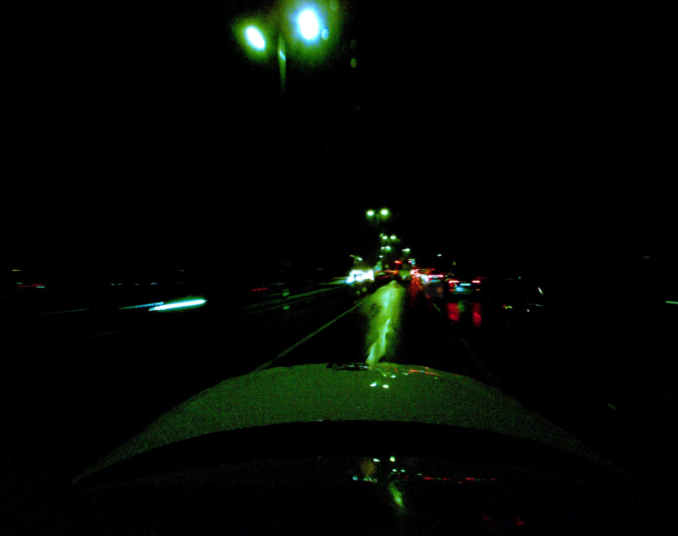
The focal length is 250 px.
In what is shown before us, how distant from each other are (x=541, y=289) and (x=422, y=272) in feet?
127

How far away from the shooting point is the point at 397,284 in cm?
3508

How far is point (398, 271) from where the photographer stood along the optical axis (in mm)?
35112

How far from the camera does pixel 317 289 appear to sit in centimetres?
1149

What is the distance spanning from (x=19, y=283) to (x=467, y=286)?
1360 inches

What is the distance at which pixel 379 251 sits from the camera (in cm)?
3730

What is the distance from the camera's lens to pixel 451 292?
49.1ft

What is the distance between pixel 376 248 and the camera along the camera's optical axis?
3744cm

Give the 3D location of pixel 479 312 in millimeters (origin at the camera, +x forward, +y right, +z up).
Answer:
(9133, 4878, -1626)

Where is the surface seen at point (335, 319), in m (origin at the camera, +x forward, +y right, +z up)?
(8.05, -0.27, -1.65)

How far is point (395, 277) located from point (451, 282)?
822 inches

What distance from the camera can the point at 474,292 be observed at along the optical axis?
1511 cm

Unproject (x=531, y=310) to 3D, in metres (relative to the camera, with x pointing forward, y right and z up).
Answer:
(4.31, 3.20, -0.74)

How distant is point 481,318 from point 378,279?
26498 millimetres

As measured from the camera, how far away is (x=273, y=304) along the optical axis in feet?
26.2

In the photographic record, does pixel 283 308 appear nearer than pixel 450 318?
No

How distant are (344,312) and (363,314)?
1.01 meters

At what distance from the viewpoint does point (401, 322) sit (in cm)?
749

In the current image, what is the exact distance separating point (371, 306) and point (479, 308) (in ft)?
14.0
